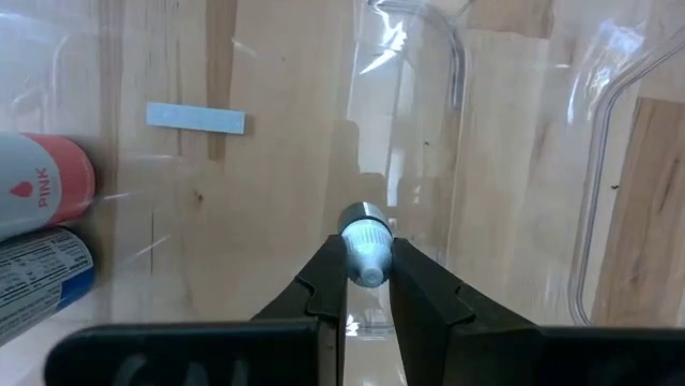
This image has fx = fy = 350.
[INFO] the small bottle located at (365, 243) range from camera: 0.100 meters
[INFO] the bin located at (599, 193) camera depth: 0.161 meters
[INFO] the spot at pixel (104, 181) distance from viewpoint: 0.147 meters
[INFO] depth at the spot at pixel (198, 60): 0.143 meters
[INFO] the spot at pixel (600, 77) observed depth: 0.154 meters
